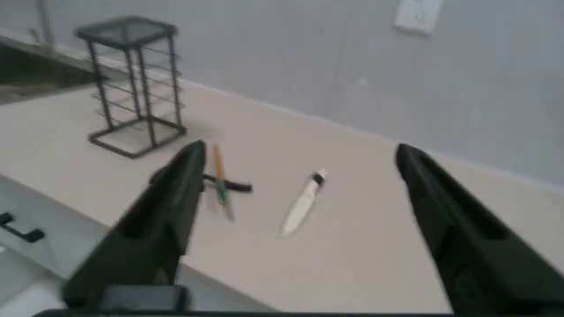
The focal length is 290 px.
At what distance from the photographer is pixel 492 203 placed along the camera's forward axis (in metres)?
0.61

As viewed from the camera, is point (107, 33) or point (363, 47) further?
point (363, 47)

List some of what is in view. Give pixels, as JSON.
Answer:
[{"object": "rack", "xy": [131, 86]}]

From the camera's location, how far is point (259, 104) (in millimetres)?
860

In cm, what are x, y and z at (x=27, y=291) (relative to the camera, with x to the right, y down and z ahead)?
(-58.4, 30.5, 65.5)

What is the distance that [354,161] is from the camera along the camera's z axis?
66.4 centimetres

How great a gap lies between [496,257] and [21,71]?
133.5 centimetres

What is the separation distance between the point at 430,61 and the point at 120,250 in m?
0.76

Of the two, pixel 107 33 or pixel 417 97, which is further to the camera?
pixel 417 97

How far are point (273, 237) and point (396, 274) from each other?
17.1cm

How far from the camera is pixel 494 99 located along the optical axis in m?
0.66

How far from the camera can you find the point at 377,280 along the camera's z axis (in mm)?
367

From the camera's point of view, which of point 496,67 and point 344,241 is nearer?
point 344,241

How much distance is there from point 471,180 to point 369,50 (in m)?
0.40

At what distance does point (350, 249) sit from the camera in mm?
405

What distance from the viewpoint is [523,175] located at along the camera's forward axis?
0.71 m

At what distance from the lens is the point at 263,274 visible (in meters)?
0.34

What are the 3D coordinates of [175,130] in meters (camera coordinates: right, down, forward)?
(-0.227, -0.060, 0.616)
